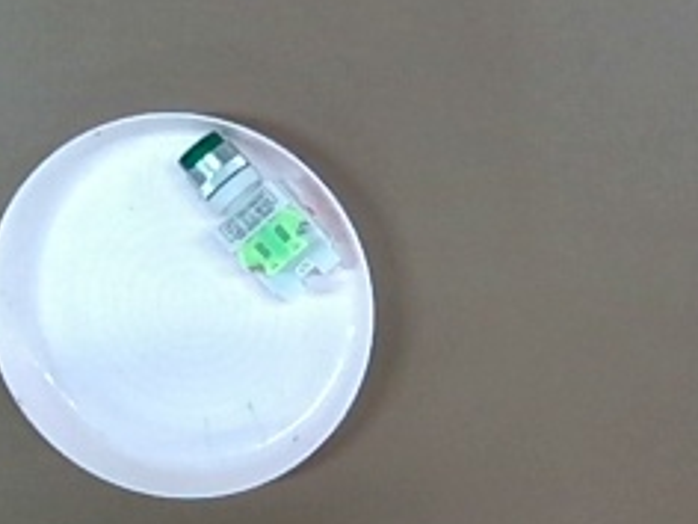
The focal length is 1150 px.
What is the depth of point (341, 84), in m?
0.535
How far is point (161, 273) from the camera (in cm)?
55.2
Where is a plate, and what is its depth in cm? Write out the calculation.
Location: (152, 359)
Endpoints: (180, 113), (180, 495)
Apparent span = 495 - 113 = 382 px
Real span ≈ 18.4 cm
Distance = focal length · real span / apparent span = 1150 · 18.4 / 382 = 55.4 cm
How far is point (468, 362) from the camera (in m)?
0.555
